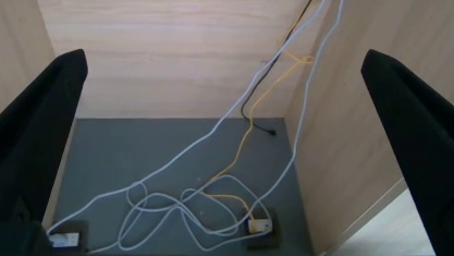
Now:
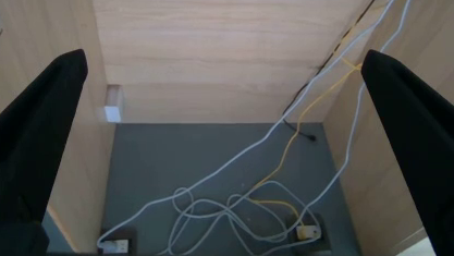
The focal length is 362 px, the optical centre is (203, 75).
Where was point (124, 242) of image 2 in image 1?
[75, 235]
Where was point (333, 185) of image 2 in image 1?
[285, 179]
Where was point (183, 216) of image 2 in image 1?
[135, 209]
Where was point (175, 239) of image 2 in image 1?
[126, 232]
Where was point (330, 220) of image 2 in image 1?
[283, 214]
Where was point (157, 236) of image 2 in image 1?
[108, 229]
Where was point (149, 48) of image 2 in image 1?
[98, 42]
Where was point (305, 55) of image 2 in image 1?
[255, 49]
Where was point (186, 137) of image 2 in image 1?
[146, 132]
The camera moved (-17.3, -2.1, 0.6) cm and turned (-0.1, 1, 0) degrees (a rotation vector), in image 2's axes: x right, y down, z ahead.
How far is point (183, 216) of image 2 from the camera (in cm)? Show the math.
Same point in image 1: (135, 209)
Lens distortion: small
Corrected for the turn = (135, 209) rotated by (0.1, -1, 0) degrees = (128, 209)
Parallax in x = 128 - 183 = -55 px
Pixels from centre = 128 - 203 = -75 px
Depth = (focal length · move right - pixels from centre · move ahead) / parallax = (362 · (-17.3) - (-75) · 0.6) / (-55) = (-6262.6 - (-45)) / (-55) = -6217.6 / (-55) = 113.0 cm
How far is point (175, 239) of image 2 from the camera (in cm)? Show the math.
Same point in image 1: (126, 232)
Lens distortion: small
Corrected for the turn = (126, 232) rotated by (0.1, -1, 0) degrees = (119, 232)
Parallax in x = 119 - 175 = -56 px
Pixels from centre = 119 - 203 = -84 px
Depth = (focal length · move right - pixels from centre · move ahead) / parallax = (362 · (-17.3) - (-84) · 0.6) / (-56) = (-6262.6 - (-50.4)) / (-56) = -6212.2 / (-56) = 110.9 cm
